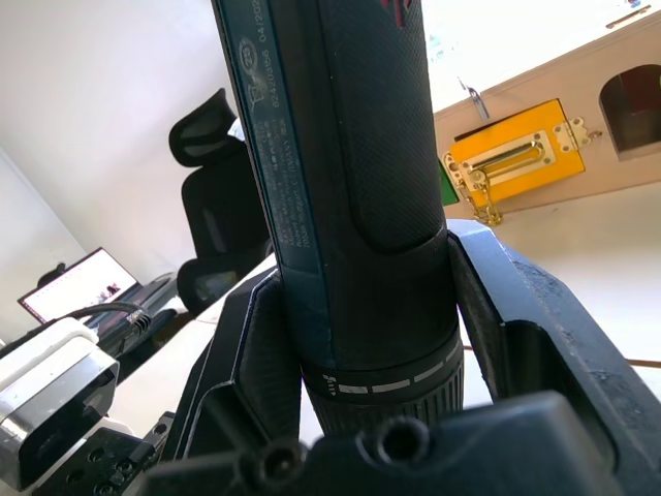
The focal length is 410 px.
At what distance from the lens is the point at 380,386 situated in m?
0.079

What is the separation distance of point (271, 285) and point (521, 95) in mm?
331

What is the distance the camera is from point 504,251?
0.239 ft

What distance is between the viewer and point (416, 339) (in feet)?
0.255

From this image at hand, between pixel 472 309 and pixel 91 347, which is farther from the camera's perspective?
pixel 91 347

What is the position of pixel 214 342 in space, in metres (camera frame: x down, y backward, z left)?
(0.017, -0.071, 0.020)

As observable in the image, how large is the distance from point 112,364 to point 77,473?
50 mm

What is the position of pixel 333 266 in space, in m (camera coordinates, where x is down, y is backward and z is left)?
(0.004, -0.071, -0.001)

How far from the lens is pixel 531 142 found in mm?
354

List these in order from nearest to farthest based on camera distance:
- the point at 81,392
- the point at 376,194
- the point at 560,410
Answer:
the point at 560,410 < the point at 376,194 < the point at 81,392

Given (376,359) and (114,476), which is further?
(114,476)

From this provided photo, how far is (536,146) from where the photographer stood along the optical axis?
35.5 cm

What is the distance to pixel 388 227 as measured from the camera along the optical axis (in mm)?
70

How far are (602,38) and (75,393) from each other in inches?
15.17

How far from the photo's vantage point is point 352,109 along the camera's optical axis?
0.206 feet

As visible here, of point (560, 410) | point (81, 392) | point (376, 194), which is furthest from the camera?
point (81, 392)

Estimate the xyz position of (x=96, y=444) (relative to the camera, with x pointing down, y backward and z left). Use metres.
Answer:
(0.092, -0.184, 0.107)

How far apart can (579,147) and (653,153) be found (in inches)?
2.11

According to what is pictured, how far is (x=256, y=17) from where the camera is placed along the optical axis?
0.206 ft

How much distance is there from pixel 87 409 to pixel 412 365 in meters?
0.159

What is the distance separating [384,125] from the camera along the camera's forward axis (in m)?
0.065
